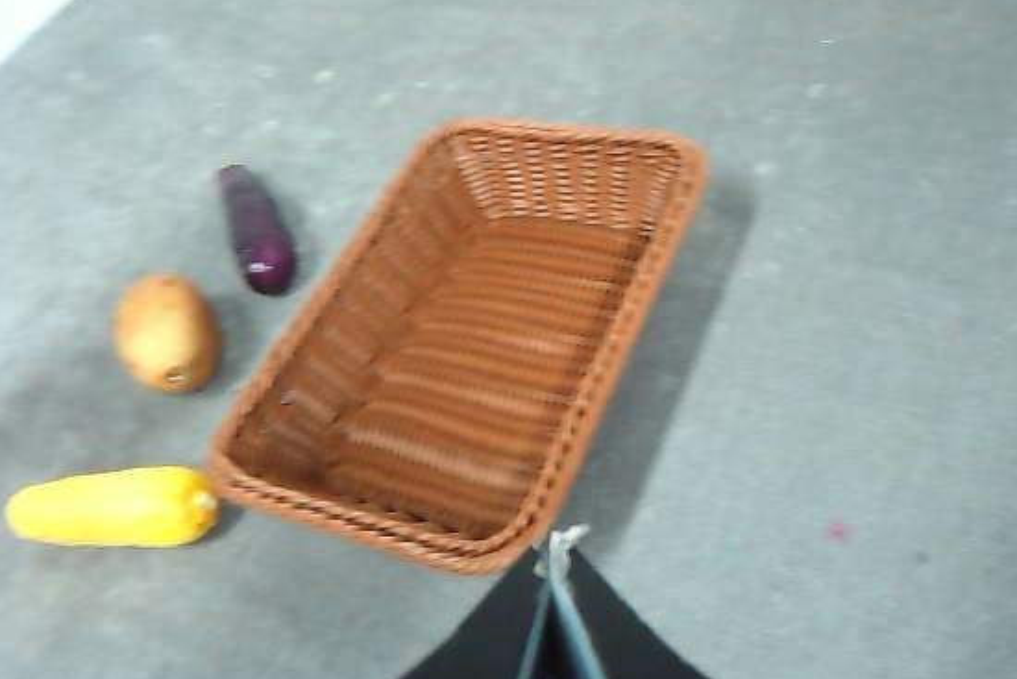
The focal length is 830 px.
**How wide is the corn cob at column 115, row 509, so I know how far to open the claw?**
It's about 40 millimeters across.

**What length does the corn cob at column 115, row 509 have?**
Best guess, 125 millimeters.

